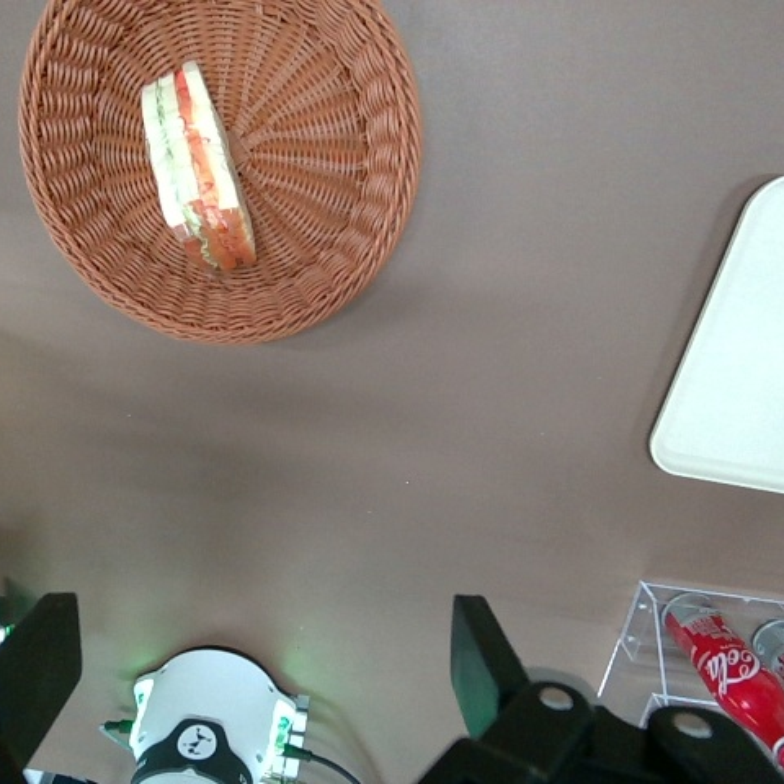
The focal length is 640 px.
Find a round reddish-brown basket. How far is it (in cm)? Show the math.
Position in the image: (329, 245)
Edges: (25, 172), (418, 172)
Apparent size = 418 - 25 = 393 px
Actual size: about 29.3 cm
Depth = focal length * actual size / apparent size = 640 * 29.3 / 393 = 47.7 cm
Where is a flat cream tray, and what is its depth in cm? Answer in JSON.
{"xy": [771, 343], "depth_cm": 53.6}
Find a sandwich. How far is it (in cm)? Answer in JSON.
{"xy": [200, 165], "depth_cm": 41.8}
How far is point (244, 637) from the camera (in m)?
0.708
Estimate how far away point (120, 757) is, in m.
0.800
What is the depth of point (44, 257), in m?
0.555
